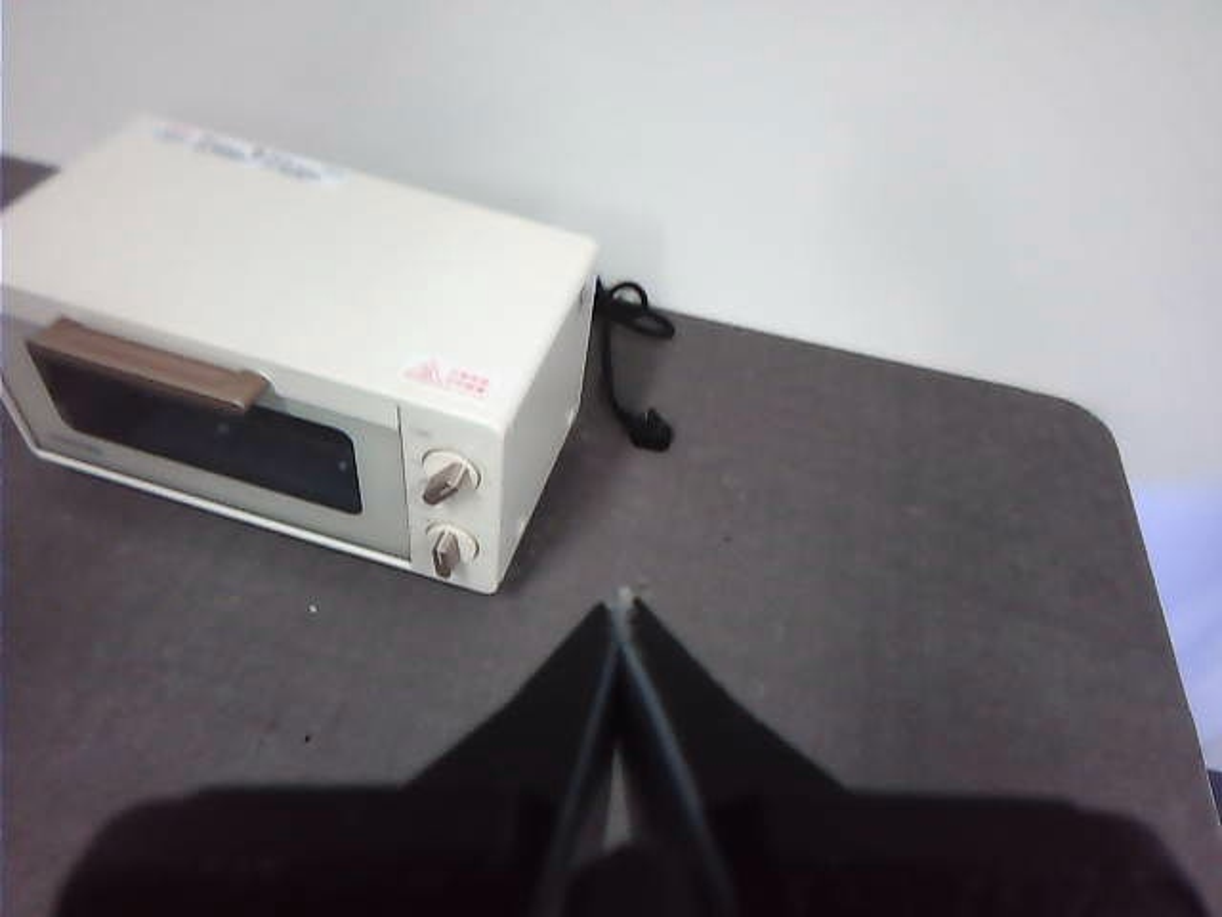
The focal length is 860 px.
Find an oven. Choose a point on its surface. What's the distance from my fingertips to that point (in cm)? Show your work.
Where the fingertips would meet: at (625, 621), depth ≈ 13.4 cm
Oven: at (289, 325), depth ≈ 51.6 cm
Ahead = object depth − fingertip depth = 51.6 − 13.4 = 38.2 cm
Right of the fingertips ≈ -20.1 cm
Down from the fingertips ≈ -10.4 cm
Total distance = √(ahead² + right² + down²) = √(38.2² + (-20.1)² + (-10.4)²) = 44.4 cm
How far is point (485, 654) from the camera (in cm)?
61.8
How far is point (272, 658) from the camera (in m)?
0.589
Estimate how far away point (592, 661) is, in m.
0.107
